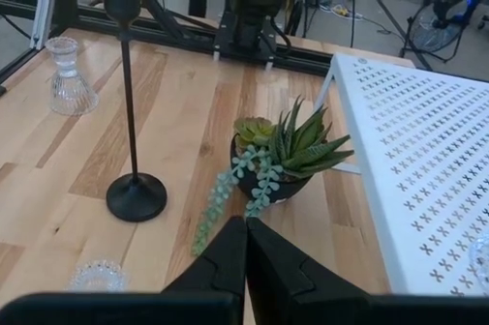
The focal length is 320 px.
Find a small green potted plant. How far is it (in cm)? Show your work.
Location: (280, 153)
Endpoints: (234, 135), (275, 201)
Size in pixels = sqrt((275 - 234)^2 + (201 - 135)^2) = 78 px
True size ≈ 8.7 cm
Depth = focal length * true size / size in pixels = 320 * 8.7 / 78 = 35.7 cm
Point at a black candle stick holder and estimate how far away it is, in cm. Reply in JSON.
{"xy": [136, 197], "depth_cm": 34.5}
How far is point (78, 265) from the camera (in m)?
0.297
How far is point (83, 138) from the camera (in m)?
0.415
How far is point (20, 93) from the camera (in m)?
0.460
